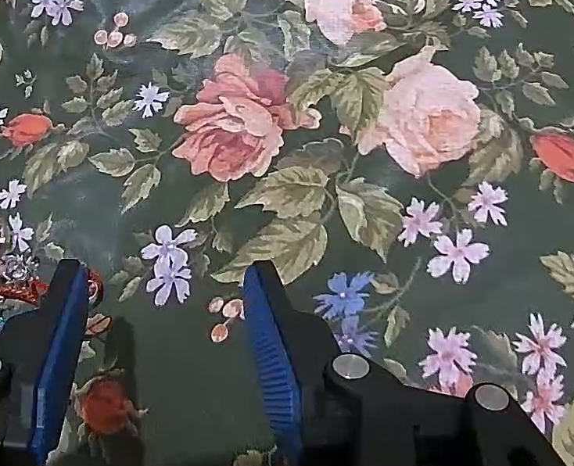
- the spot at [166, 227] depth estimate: 0.158 m
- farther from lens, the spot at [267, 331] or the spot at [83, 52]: The spot at [83, 52]
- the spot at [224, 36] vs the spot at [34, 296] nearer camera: The spot at [34, 296]
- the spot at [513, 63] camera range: 0.146 m
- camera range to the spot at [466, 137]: 0.137 m
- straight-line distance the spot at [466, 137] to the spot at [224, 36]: 0.106 m
